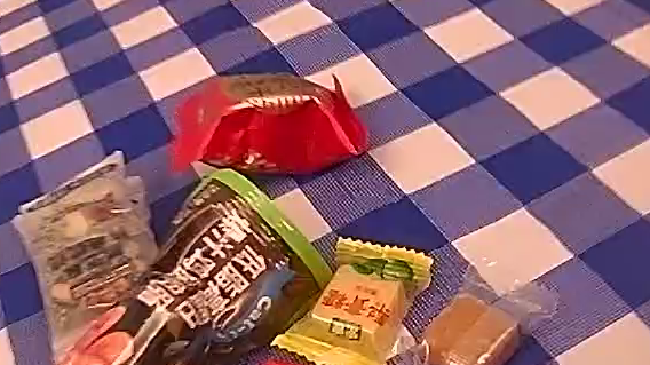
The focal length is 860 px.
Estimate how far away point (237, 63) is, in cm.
35.2
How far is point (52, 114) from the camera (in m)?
0.354
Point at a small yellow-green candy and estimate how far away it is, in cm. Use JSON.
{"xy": [363, 309], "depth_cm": 23.8}
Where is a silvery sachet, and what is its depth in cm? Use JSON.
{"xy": [88, 258], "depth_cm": 26.0}
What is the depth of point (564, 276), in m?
0.247
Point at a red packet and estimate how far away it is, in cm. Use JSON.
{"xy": [271, 126], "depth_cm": 28.5}
